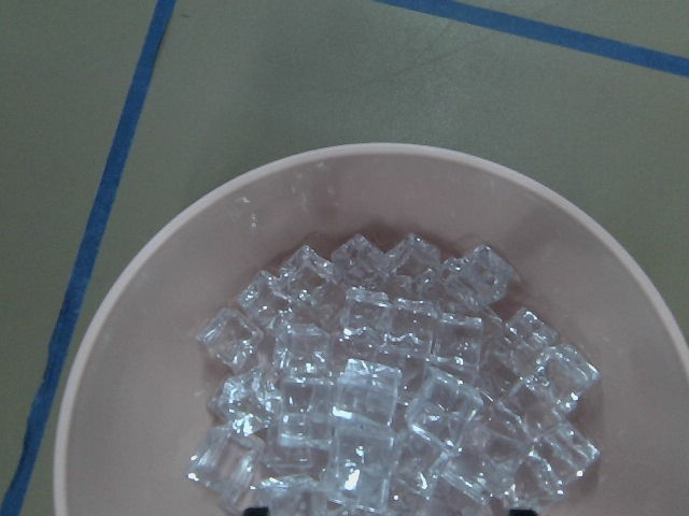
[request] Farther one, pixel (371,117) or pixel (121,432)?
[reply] Pixel (371,117)
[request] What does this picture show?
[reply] A pale pink bowl holding many clear cubes sits on a dull greenish-grey surface marked with blue lines.
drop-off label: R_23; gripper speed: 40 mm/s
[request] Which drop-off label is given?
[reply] R_23
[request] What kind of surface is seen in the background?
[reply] A flat greenish-grey surface with blue lines
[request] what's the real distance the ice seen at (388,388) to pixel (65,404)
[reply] 4.6 in
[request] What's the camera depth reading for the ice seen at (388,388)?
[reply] 8.0 in
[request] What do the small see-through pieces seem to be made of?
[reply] Clear plastic or acrylic
